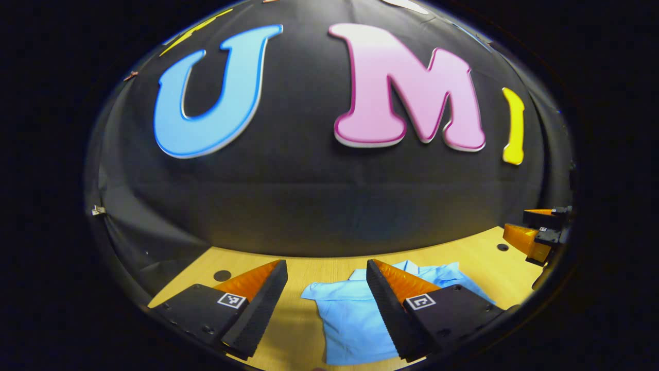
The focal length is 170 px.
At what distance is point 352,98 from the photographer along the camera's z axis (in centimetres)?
21.0

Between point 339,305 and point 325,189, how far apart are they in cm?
27.6

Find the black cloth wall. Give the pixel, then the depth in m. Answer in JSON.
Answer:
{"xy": [330, 206], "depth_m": 0.295}

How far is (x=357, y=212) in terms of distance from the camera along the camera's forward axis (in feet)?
0.997

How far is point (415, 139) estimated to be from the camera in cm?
24.2

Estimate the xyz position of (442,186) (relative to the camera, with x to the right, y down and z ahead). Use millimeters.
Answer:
(222, -6, 286)

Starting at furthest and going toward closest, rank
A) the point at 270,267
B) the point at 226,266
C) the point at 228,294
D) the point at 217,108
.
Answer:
the point at 226,266, the point at 217,108, the point at 270,267, the point at 228,294

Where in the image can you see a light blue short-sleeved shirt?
[350, 317]

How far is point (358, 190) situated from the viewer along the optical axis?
28.0 cm

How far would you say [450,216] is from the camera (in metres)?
0.328

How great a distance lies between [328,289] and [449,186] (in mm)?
366

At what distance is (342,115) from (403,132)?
100 millimetres

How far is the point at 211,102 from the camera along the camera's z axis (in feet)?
0.601

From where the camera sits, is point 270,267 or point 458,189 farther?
point 458,189

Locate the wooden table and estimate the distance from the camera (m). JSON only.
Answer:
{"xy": [463, 258], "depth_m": 0.317}

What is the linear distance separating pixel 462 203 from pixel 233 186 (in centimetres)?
49.7

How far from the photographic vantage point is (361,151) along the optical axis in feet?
0.815

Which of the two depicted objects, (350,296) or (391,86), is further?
(350,296)

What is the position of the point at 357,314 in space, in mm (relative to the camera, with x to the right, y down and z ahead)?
(49, 282, 238)

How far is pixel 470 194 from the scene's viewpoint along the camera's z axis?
0.300m
